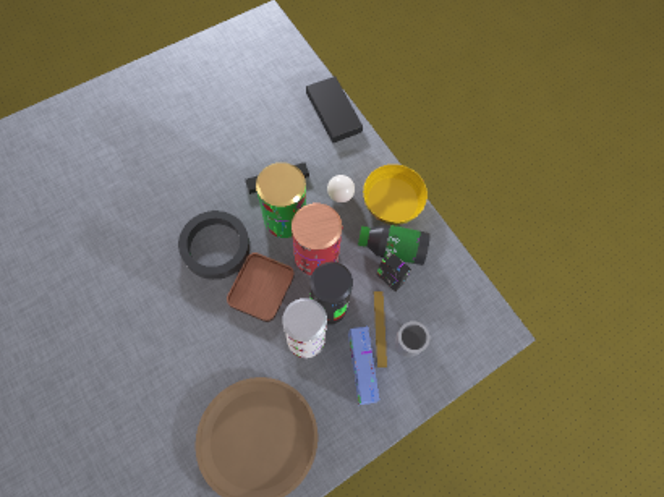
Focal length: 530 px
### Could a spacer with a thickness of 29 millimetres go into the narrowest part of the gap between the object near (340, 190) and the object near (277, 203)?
yes

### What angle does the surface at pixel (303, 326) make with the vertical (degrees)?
about 90 deg

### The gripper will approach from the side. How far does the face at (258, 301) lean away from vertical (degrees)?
about 89 deg

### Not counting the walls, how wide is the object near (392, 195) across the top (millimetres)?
about 97 millimetres

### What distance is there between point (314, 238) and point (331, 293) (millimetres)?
about 80 millimetres

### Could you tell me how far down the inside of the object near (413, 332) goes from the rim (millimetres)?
about 41 millimetres

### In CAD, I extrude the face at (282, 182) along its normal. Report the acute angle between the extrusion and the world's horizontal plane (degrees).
about 90 deg

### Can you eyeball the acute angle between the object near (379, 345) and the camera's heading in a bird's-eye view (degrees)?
about 6 deg

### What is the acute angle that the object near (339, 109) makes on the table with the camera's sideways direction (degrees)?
about 65 deg

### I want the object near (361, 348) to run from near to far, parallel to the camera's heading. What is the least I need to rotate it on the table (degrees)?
about 12 deg

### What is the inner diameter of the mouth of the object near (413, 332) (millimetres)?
about 35 millimetres

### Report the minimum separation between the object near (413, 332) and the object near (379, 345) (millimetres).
about 13 millimetres

